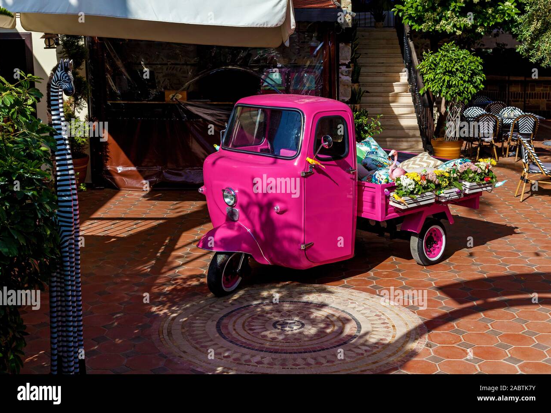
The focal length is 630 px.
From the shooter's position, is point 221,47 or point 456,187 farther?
point 221,47

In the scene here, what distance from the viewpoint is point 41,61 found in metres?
12.3

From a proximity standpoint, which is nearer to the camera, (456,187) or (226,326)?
(226,326)

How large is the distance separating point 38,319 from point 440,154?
37.5 ft

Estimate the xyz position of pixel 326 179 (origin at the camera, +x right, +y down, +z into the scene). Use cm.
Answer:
(57, -30, 703)

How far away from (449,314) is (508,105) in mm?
18966

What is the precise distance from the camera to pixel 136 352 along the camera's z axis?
575 cm

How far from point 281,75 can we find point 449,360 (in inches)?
327

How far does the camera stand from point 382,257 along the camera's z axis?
8615 millimetres

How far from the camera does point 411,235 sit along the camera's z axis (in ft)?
26.5

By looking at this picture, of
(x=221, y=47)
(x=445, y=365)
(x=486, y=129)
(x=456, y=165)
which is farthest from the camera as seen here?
(x=486, y=129)

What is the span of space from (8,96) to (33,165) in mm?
532

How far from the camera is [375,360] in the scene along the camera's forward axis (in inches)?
221

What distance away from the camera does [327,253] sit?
23.7 ft

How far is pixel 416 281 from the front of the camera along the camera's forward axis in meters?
7.62

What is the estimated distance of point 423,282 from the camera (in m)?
7.60

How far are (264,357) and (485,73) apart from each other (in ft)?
66.9

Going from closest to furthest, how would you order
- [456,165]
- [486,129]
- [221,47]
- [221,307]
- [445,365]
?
[445,365] → [221,307] → [456,165] → [221,47] → [486,129]

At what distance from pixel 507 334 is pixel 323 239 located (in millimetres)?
2164

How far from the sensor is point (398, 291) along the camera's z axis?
7.28 m

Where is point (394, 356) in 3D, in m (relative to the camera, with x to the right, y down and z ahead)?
(1.07, 1.35, 5.69)

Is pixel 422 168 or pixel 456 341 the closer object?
pixel 456 341

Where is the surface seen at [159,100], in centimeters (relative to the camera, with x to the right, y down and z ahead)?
(-237, -217, 1285)
